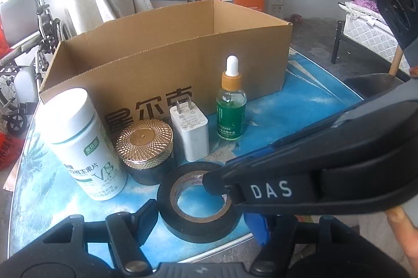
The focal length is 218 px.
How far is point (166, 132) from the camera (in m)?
0.20
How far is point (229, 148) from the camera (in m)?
0.26
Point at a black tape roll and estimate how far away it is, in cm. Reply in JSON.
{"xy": [196, 207], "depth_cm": 20.7}
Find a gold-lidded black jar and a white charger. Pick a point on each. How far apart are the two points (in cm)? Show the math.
Gold-lidded black jar: at (147, 149), depth ≈ 19.3 cm
White charger: at (190, 132), depth ≈ 20.6 cm
Gap across the image ≈ 4.2 cm
Depth gap = 20.6 - 19.3 = 1.3 cm
Total distance = √(gap across the image² + depth gap²) = √(4.2² + 1.3²) = 4.4 cm
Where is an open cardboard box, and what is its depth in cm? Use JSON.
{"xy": [170, 50], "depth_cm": 20.1}
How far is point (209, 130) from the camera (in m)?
0.28
